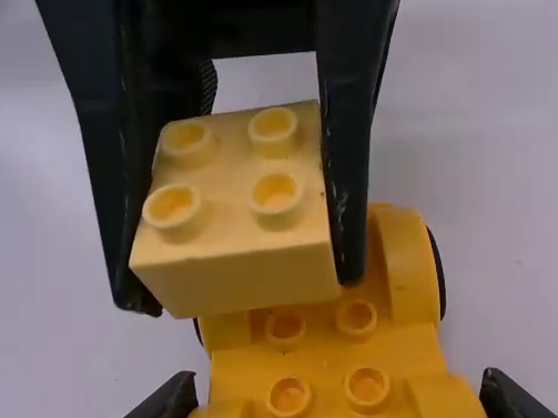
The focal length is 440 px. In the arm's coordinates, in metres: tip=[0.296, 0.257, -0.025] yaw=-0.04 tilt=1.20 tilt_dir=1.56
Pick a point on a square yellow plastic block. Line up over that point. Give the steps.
Square yellow plastic block: at (233, 237)
Spot straight below the gripper: (342, 396)
Gap right in the picture ~ -0.014 m
Gap up in the picture ~ 0.008 m
Picture right, in the arm's axes = (cos(yaw), sin(yaw)) = (cos(-0.04), sin(-0.04)) = (0.999, -0.040)
Picture up, in the arm's axes = (-sin(yaw), cos(yaw)) = (0.040, 0.999)
Move = gap right * picture right + gap up * picture up = -0.014 * (0.999, -0.040) + 0.008 * (0.040, 0.999) = (-0.014, 0.009) m
Target = tip + move = (0.296, 0.257) + (-0.014, 0.009) = (0.282, 0.266) m
Length of the move = sqrt((-0.014)**2 + 0.009**2) = 0.017 m
Lined up before moving (within 0.02 m)? 0.017 < 0.02, so yes
